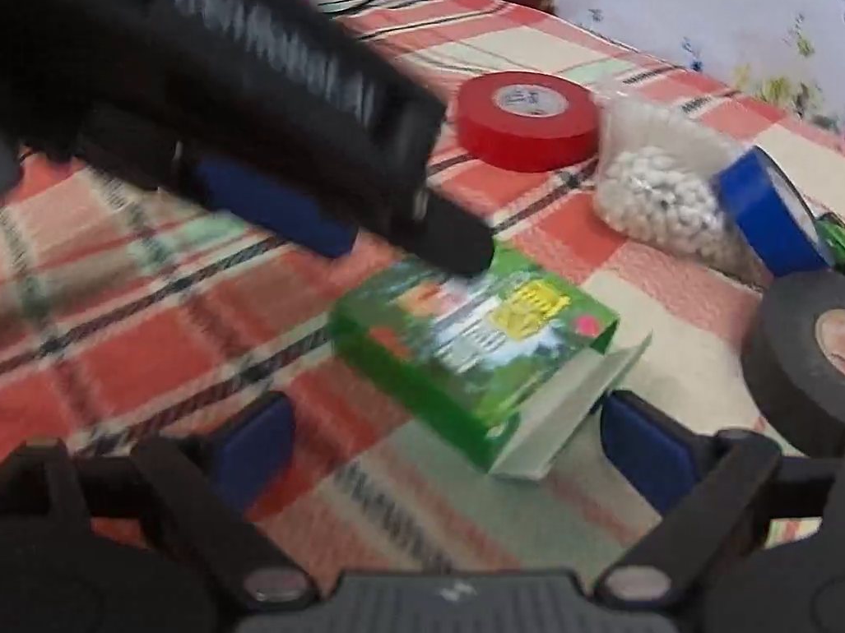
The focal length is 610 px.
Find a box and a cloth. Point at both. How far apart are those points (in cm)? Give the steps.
Box: pixel (503, 359), depth ≈ 13.4 cm
Cloth: pixel (127, 315), depth ≈ 17.2 cm
Gap in the image plane ≈ 11.4 cm
Depth gap = 17.2 - 13.4 = 3.8 cm
Straight-line distance = √(gap in the image plane² + depth gap²) = √(11.4² + 3.8²) = 12.0 cm
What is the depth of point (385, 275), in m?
0.166
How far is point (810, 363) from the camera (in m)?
0.156
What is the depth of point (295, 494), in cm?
13.3
